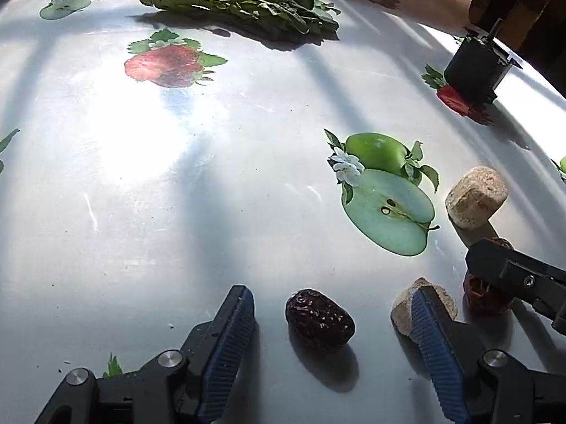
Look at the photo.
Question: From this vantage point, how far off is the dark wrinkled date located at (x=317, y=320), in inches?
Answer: 4.7 in

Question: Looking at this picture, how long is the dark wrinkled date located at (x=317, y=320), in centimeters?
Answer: 2.8 cm

